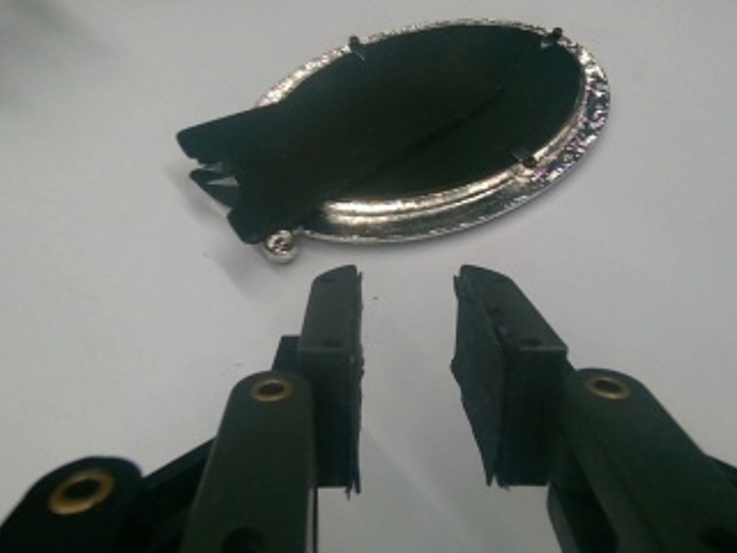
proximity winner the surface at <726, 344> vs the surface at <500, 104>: surface at <726, 344>
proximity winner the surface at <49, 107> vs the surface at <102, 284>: surface at <102, 284>
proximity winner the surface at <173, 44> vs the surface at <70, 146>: surface at <70, 146>
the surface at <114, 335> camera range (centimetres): 16.2
